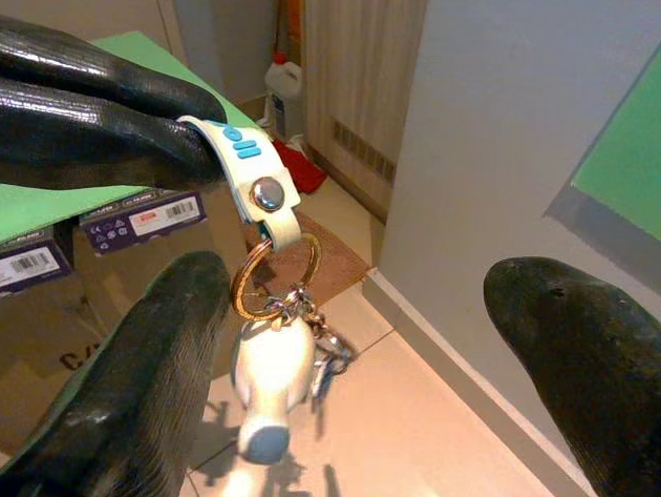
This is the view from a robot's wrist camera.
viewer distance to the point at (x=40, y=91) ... 8.8 centimeters
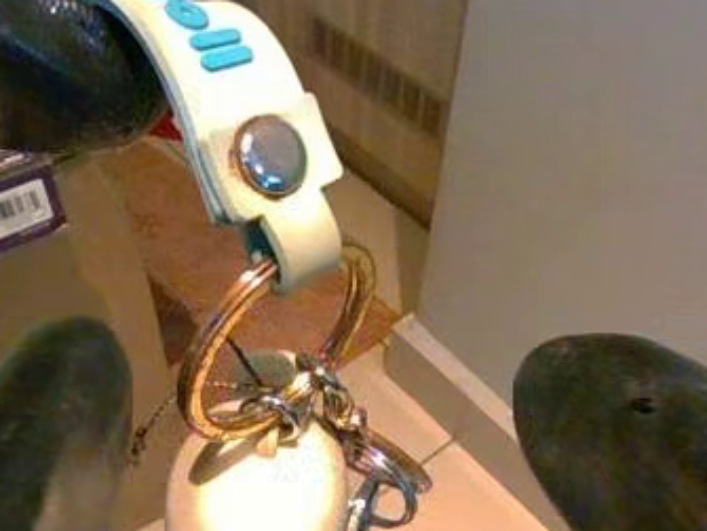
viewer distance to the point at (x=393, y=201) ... 111.5 centimeters
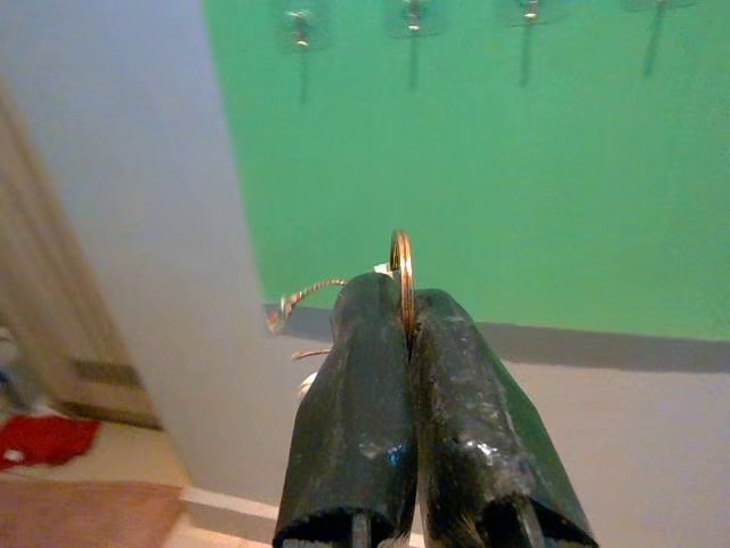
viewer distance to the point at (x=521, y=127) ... 39.3 centimeters
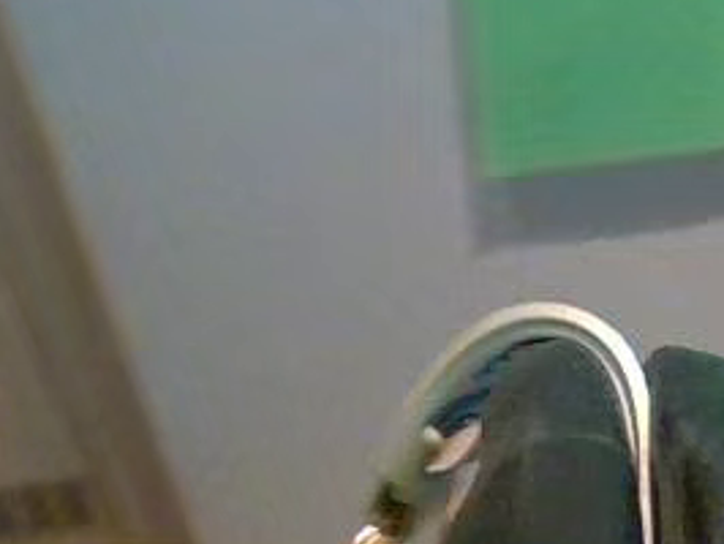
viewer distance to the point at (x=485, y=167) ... 73.7 centimeters
